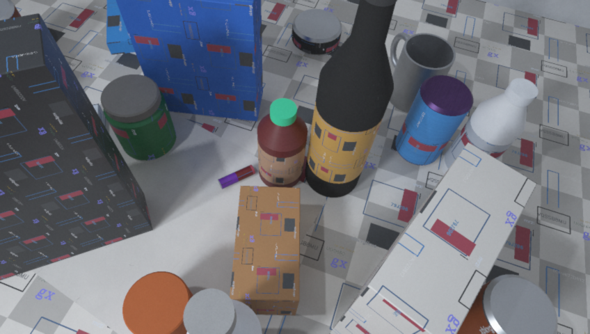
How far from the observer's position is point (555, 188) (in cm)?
56.9

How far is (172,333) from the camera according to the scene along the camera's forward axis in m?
0.377

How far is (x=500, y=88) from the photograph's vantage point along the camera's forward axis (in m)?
0.667

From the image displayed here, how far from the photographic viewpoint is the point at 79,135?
322mm

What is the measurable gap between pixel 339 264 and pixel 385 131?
8.75 inches

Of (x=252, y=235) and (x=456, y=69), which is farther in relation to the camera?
(x=456, y=69)

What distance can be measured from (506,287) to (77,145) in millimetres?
399

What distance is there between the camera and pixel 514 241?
523mm

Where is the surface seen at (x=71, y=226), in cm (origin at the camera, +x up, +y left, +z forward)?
(-6.4, 23.9, 42.5)

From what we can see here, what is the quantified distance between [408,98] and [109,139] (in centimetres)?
41.9

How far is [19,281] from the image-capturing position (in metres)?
0.461

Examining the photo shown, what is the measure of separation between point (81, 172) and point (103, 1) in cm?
50.1

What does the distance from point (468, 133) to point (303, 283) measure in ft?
0.907

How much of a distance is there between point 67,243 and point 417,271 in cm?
38.4

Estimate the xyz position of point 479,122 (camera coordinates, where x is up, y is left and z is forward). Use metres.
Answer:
(0.053, -0.220, 0.473)

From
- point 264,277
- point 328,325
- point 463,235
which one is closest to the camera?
point 463,235

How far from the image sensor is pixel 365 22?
0.326 metres

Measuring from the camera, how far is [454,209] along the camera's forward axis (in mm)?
307

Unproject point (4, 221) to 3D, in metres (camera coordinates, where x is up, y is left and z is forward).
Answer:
(-0.052, 0.275, 0.375)

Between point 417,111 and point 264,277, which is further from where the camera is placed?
point 417,111

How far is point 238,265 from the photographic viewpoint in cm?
41.0

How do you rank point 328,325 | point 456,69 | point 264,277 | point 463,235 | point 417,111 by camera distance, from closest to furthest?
point 463,235 < point 264,277 < point 328,325 < point 417,111 < point 456,69

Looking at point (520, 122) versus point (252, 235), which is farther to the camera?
point (520, 122)
